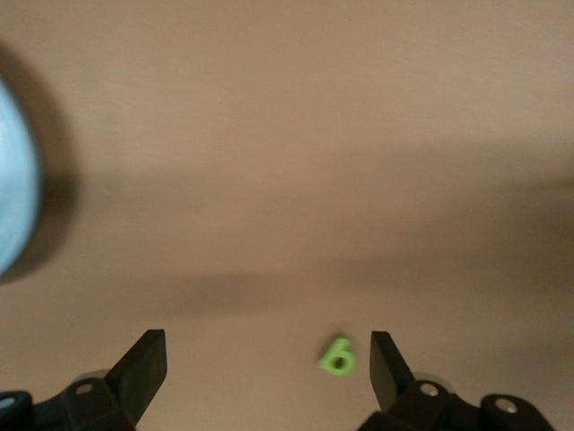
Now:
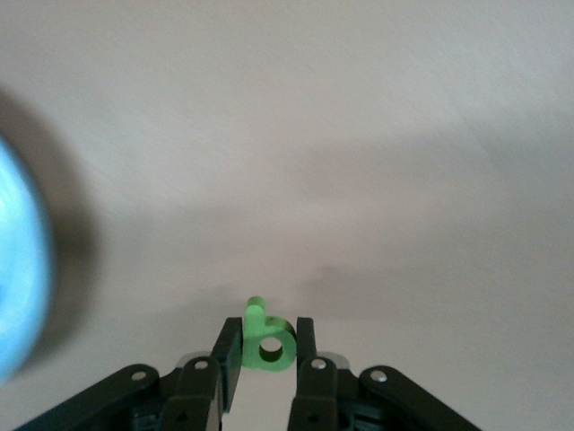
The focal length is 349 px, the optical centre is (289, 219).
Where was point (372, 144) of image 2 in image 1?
[299, 134]
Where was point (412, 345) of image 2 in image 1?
[314, 292]
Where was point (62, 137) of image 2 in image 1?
[54, 94]
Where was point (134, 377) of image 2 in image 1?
on the gripper
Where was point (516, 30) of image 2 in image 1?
[414, 64]
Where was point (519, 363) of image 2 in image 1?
[391, 314]
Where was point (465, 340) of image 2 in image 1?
[353, 293]
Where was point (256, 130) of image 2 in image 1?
[212, 111]
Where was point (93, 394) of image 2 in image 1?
on the gripper
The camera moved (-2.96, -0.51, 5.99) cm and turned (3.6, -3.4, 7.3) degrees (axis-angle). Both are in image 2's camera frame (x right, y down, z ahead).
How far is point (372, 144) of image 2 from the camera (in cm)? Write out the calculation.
Same point in image 1: (299, 134)
Lens distortion: small
With the camera's turn undone = (299, 134) rotated by (-3.6, 3.4, -7.3) degrees = (310, 155)
Disparity in x = 310 - 372 = -62 px
Pixels from centre = 310 - 289 = 21 px
Depth = (focal length × move right - pixels from centre × move ahead) / disparity = (349 × (-2.96) - 21 × 5.99) / (-62) = (-1033.04 - 125.79) / (-62) = -1158.83 / (-62) = 18.7 cm
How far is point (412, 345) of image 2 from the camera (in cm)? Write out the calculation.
Same point in image 1: (314, 292)
Lens distortion: small
With the camera's turn undone = (314, 292) rotated by (-3.6, 3.4, -7.3) degrees = (346, 311)
Disparity in x = 346 - 412 = -66 px
Pixels from centre = 346 - 289 = 57 px
Depth = (focal length × move right - pixels from centre × move ahead) / disparity = (349 × (-2.96) - 57 × 5.99) / (-66) = (-1033.04 - 341.43) / (-66) = -1374.47 / (-66) = 20.8 cm
